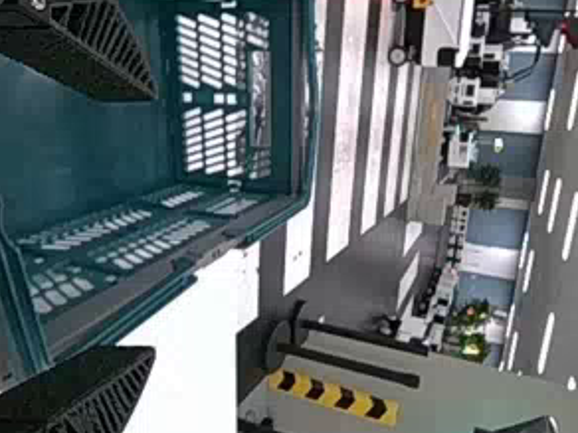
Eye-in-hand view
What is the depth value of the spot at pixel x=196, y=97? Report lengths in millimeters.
The spot at pixel x=196, y=97 sits about 441 millimeters away.
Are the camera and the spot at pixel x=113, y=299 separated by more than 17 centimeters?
Yes
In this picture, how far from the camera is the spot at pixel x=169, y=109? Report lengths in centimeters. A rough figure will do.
Somewhere near 45 centimeters.
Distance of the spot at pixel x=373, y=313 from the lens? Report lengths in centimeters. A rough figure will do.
532 centimeters or so.
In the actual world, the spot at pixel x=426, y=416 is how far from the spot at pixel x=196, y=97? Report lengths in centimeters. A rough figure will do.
Looks like 244 centimeters.
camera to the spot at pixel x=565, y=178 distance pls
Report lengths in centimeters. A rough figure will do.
About 858 centimeters.
